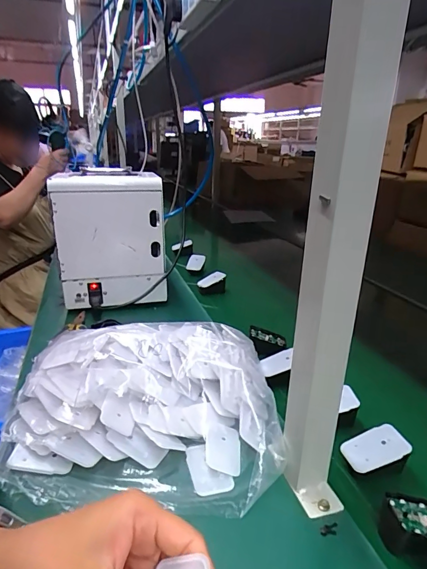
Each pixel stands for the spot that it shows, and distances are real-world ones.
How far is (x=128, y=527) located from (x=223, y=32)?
1.141m

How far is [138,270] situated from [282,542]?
1.884 feet

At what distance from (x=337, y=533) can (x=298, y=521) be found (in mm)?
36

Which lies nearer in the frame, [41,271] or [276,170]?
[41,271]

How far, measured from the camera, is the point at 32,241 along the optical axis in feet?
4.833

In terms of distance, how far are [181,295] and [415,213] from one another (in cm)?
130.4

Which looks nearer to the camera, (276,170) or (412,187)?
(412,187)

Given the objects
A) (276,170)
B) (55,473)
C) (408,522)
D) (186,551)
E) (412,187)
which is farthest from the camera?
(276,170)

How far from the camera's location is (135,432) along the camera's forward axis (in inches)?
17.66

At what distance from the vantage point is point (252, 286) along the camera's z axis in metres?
2.235

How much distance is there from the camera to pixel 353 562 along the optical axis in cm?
33.4

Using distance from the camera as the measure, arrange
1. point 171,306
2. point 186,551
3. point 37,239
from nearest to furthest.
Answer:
point 186,551 → point 171,306 → point 37,239

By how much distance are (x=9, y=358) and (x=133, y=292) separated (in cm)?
34.5

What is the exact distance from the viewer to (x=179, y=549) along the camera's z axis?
22.2cm

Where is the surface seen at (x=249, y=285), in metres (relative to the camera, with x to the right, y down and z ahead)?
(0.215, 0.004, 2.242)

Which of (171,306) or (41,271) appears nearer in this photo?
(171,306)

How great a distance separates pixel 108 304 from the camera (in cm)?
80.8

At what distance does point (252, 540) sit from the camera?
1.149 feet

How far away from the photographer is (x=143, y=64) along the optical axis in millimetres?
1217

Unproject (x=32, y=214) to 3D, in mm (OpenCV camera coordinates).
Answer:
(-699, -270, 1458)

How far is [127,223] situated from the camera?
2.512 feet

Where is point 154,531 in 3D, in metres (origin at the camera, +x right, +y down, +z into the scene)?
(-0.035, 0.147, 0.224)

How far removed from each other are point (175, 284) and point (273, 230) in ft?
2.754
